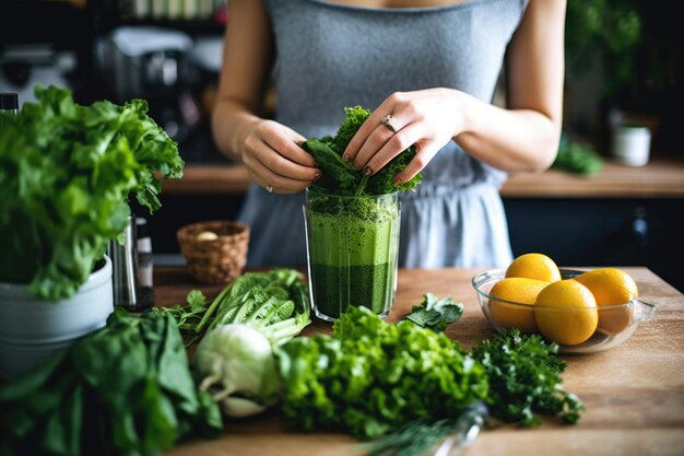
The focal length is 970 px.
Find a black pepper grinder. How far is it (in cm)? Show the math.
Position in the image: (144, 264)
Opposite edges: (141, 217), (146, 307)
Size in pixels = √((146 - 141)² + (307 - 217)²) = 90 px
Actual size ≈ 10.6 cm
Depth = focal length · actual size / size in pixels = 970 · 10.6 / 90 = 114.2 cm
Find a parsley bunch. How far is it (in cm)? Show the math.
Position in the image: (526, 378)
Opposite edges: (487, 339), (569, 423)
Size in pixels = √((569 - 487)² + (423 - 339)²) = 117 px
Actual size ≈ 10.9 cm
Depth = focal length · actual size / size in pixels = 970 · 10.9 / 117 = 90.4 cm
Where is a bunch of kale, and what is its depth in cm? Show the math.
Position in the image: (346, 172)
Opposite edges: (303, 143), (416, 187)
Size in pixels = √((416 - 303)² + (187 - 143)²) = 121 px
Actual size ≈ 12.6 cm
Depth = focal length · actual size / size in pixels = 970 · 12.6 / 121 = 101.0 cm
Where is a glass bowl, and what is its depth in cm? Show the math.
Position in the image: (527, 315)
Opposite edges: (479, 300), (649, 319)
Size in pixels = √((649 - 479)² + (319 - 300)²) = 171 px
Actual size ≈ 17.2 cm
Depth = focal length · actual size / size in pixels = 970 · 17.2 / 171 = 97.6 cm
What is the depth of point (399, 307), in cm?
111.3
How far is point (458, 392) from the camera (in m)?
0.86
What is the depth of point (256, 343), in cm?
88.1
